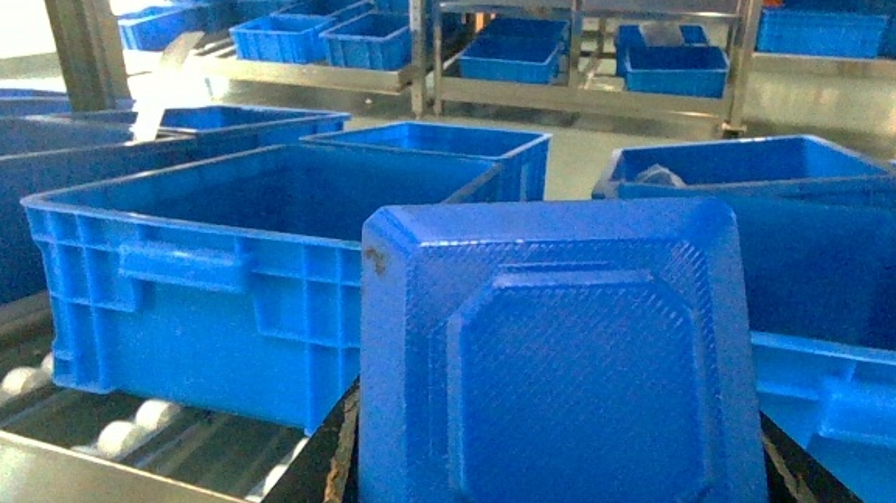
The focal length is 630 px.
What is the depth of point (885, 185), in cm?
72.4
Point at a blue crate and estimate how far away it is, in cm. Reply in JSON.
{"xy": [522, 325], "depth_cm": 6.6}
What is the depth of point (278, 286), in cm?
45.8
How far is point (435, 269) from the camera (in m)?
0.066
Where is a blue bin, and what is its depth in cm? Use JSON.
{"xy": [522, 151], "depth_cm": 97.6}
